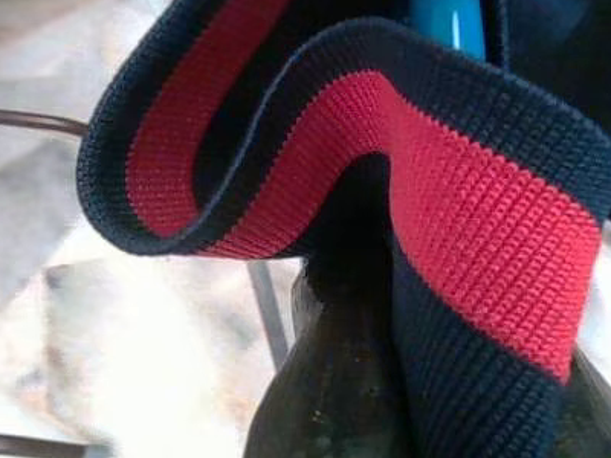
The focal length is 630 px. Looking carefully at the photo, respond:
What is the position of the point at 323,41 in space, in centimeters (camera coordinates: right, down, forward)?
(0.2, -2.0, 6.6)

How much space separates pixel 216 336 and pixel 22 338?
25.2 centimetres

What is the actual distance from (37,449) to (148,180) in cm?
74.2

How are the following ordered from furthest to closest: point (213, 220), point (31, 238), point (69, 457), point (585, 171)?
point (31, 238) → point (69, 457) → point (213, 220) → point (585, 171)

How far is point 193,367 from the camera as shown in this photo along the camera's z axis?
31.85 inches

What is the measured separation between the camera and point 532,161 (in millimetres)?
51

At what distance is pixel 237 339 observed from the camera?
0.826 m

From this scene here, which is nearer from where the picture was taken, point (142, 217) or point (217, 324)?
point (142, 217)

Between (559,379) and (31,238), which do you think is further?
(31,238)

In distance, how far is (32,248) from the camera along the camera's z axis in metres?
0.918

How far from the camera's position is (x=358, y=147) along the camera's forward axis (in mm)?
74

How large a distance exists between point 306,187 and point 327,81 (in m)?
0.016

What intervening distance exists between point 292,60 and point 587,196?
3.5 centimetres

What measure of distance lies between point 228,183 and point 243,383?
29.35 inches

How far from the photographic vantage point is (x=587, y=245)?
0.172 ft

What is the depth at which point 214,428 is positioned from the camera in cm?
76.7

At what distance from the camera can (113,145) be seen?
8.3cm

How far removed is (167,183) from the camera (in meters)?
0.087

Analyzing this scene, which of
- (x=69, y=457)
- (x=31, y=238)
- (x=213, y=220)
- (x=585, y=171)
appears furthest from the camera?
(x=31, y=238)

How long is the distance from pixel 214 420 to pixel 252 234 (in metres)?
0.734

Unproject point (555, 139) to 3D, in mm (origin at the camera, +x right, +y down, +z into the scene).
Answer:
(21, -8, 50)

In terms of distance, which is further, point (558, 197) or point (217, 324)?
point (217, 324)

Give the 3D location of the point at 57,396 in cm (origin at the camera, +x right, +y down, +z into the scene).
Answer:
(-30.3, 20.6, 80.0)
